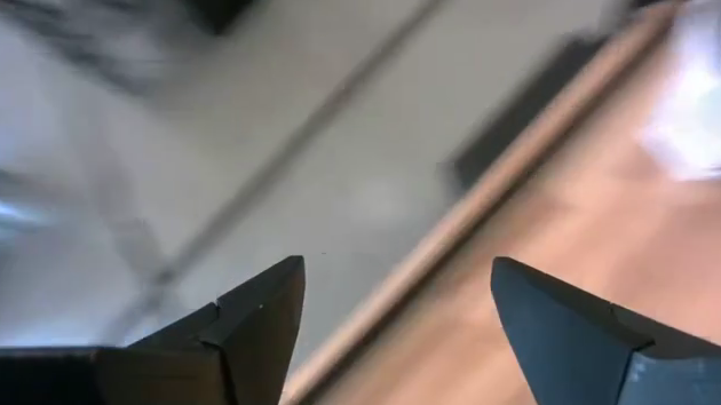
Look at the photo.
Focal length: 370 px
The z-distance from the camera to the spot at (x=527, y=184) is 49 cm.
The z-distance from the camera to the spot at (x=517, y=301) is 9 cm.
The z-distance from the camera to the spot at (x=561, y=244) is 44 cm.
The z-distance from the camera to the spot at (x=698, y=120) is 32 cm.
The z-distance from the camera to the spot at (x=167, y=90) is 208 cm.
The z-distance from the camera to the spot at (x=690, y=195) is 41 cm.
